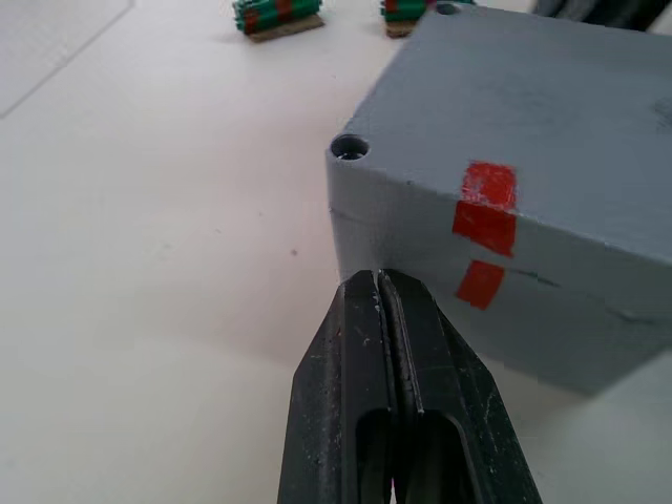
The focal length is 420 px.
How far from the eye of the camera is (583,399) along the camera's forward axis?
10.3cm

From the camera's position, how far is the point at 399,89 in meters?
0.087

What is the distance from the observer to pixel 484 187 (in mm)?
69

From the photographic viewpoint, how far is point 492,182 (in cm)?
6.9

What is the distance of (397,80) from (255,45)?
0.160 meters

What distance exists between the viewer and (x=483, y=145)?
0.247 ft

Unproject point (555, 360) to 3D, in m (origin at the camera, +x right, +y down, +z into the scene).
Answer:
(0.050, 0.025, 0.093)

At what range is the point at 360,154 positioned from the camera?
7.8cm

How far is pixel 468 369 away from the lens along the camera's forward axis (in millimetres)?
69

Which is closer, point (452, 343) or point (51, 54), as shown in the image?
point (452, 343)

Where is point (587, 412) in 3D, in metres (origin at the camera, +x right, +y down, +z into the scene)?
(0.063, 0.041, 0.102)

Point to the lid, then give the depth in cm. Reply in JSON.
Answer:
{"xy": [546, 100], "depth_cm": 8.5}

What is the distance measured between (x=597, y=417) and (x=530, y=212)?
0.225 ft

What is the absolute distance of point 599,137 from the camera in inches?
3.05

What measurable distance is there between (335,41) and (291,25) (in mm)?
27

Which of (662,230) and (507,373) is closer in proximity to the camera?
(662,230)

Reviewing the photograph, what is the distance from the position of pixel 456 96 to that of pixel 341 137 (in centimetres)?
2.8
